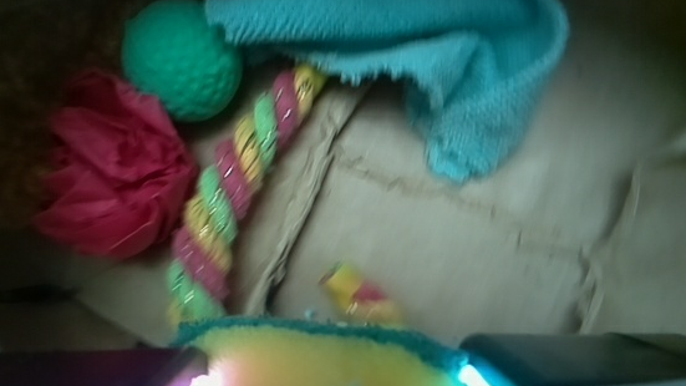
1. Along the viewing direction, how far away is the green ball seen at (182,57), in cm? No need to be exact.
12 cm
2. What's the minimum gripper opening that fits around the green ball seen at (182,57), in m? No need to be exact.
0.03 m
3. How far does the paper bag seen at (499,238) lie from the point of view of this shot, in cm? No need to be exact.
15 cm
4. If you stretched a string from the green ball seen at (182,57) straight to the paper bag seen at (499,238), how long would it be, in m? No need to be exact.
0.12 m
